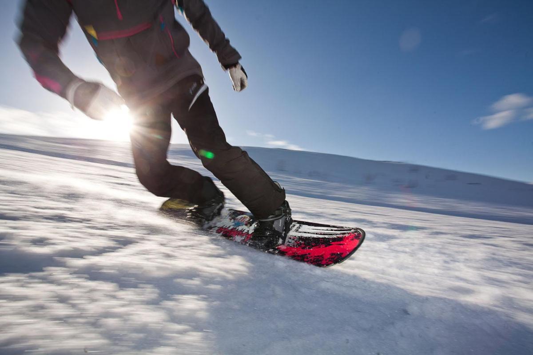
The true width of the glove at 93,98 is 0.5 ft.
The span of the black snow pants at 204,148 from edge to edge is 1.6 ft.
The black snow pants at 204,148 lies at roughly 5.0 ft from the camera.
